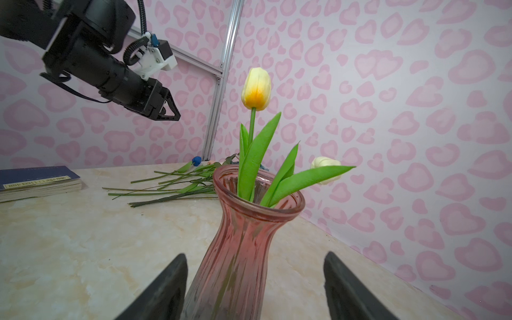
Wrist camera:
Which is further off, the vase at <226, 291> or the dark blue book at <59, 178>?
the dark blue book

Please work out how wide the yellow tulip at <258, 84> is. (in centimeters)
about 3.0 cm

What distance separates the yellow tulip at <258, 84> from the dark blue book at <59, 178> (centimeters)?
about 52.0 cm

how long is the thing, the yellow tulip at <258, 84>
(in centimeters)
about 4.4 cm

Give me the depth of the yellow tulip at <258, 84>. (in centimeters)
about 20.0 cm

